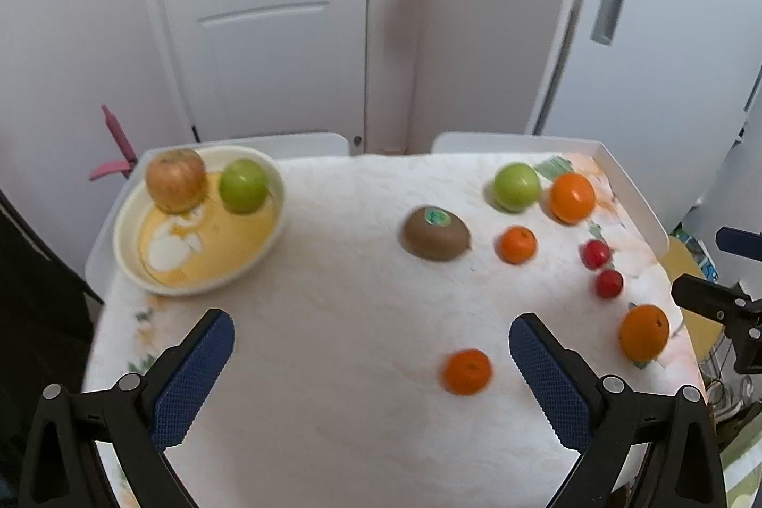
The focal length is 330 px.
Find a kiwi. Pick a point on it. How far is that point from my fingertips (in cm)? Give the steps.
Where the fingertips would meet: pixel (373, 305), depth ≈ 13.1 cm
Kiwi: pixel (435, 233), depth ≈ 28.3 cm
Forward = object depth - fingertip depth = 28.3 - 13.1 = 15.2 cm
Right of the fingertips ≈ 5.4 cm
Down from the fingertips ≈ -2.3 cm
Distance = √(forward² + right² + down²) = √(15.2² + 5.4² + (-2.3)²) = 16.3 cm
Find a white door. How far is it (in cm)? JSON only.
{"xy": [268, 11], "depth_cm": 92.4}
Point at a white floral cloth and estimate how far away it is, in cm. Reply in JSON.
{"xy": [333, 319], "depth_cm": 25.9}
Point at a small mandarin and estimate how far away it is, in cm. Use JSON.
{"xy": [516, 244], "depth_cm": 28.7}
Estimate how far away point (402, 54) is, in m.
1.111
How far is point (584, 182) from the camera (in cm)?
31.6
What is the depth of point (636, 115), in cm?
45.4
